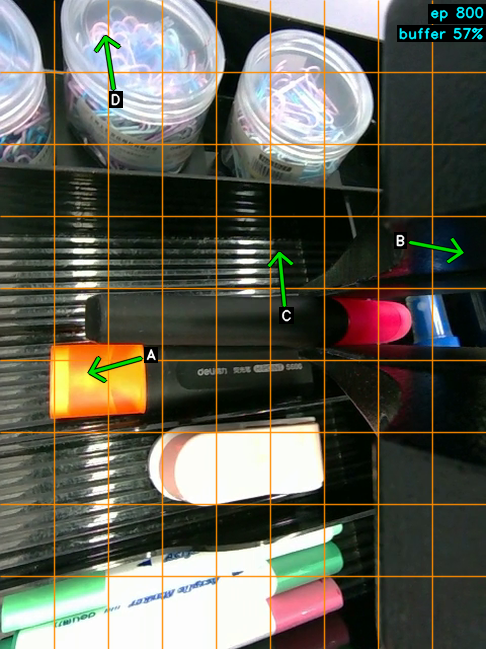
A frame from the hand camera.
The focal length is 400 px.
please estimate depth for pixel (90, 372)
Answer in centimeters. 14.1 centimeters
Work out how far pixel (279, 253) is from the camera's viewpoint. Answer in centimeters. 19.9 centimeters
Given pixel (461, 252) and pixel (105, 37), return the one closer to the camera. Pixel (461, 252)
